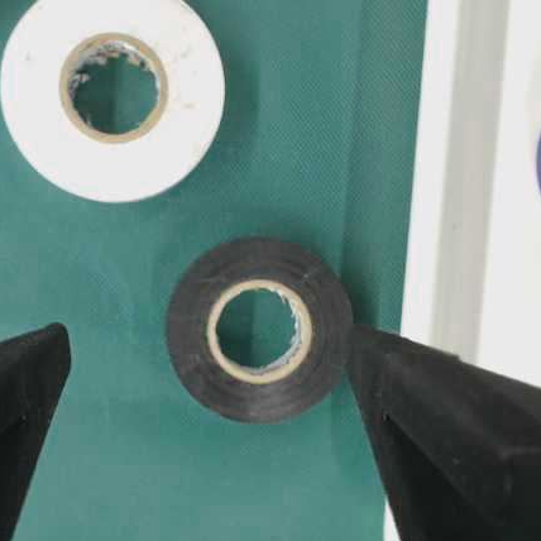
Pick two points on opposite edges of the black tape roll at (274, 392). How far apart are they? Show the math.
Actual size ≈ 6.4 cm
Edges: (259, 238), (259, 421)
Apparent size = 421 - 238 = 183 px
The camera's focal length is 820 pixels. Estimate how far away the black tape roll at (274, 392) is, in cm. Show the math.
Distance = focal length × actual size / apparent size = 820 × 6.4 / 183 = 28.7 cm
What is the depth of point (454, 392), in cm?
10.7
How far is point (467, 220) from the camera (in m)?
0.30
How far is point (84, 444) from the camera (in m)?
0.30
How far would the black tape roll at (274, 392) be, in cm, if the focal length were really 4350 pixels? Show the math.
Distance = focal length × actual size / apparent size = 4350 × 6.4 / 183 = 152.1 cm
